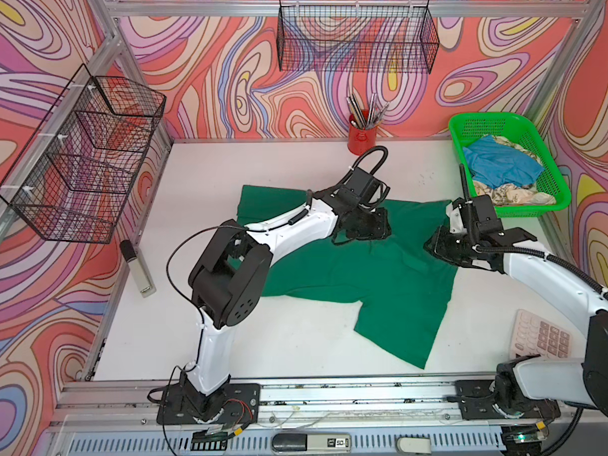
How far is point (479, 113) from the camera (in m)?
1.213
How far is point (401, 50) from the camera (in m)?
1.057
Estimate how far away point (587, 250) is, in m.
0.962
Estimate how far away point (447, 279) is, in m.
0.915
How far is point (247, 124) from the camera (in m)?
1.232
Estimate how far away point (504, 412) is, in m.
0.724
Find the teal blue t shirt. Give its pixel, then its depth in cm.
(491, 162), 111.0 cm
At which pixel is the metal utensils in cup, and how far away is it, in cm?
(363, 119), 117.6 cm
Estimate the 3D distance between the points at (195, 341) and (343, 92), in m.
0.813
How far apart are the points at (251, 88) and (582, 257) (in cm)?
105.0
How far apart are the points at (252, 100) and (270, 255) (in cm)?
76.5
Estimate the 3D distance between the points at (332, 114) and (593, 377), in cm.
93.7
